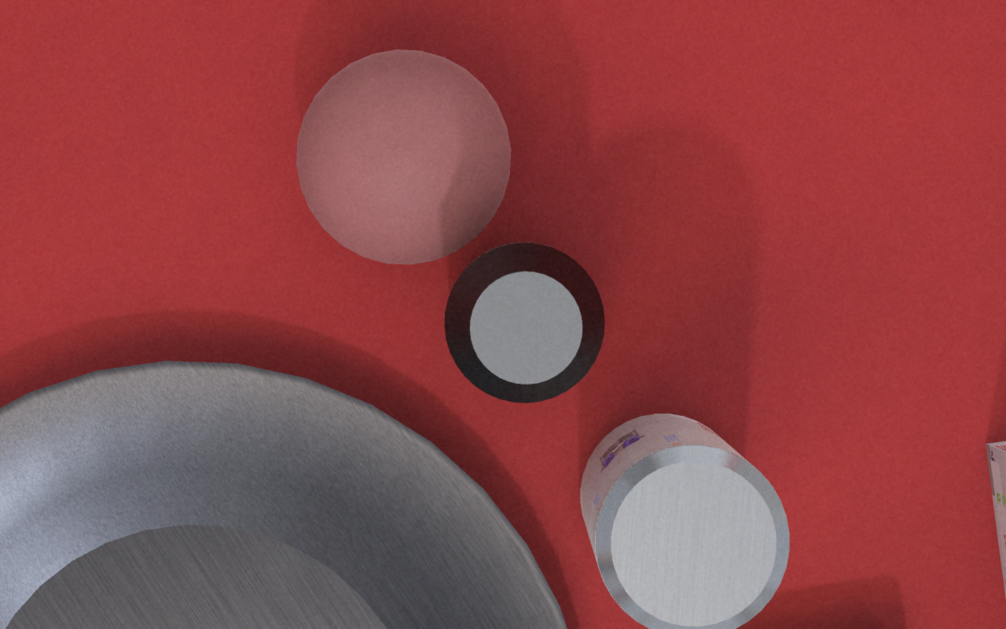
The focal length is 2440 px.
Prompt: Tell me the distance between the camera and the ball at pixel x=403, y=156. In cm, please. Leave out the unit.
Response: 72.5

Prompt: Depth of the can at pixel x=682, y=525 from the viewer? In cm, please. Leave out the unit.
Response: 66.1

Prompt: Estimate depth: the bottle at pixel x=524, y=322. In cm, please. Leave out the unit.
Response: 65.0

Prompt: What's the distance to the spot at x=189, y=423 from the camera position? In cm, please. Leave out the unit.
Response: 77.8

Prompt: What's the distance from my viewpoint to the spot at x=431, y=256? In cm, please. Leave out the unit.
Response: 75.0

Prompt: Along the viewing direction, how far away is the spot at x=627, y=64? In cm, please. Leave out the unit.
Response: 79.1

